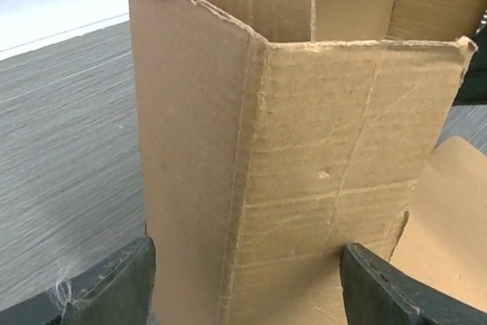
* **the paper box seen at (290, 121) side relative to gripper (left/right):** Right.
